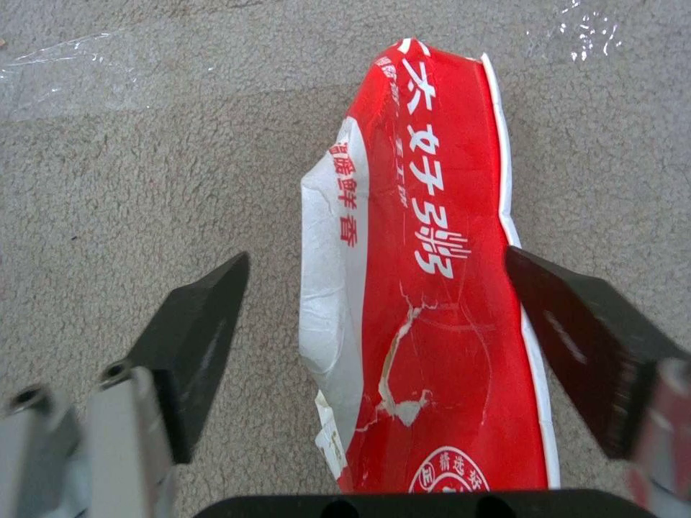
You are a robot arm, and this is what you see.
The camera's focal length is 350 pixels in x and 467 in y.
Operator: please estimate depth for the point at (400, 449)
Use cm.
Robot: 11.4
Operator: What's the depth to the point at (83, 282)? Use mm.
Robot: 182
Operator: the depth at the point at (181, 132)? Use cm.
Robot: 19.0
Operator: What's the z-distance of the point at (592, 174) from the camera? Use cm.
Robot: 16.6
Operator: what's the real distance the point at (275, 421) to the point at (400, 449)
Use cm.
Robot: 6.7
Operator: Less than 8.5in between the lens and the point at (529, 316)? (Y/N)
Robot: Y
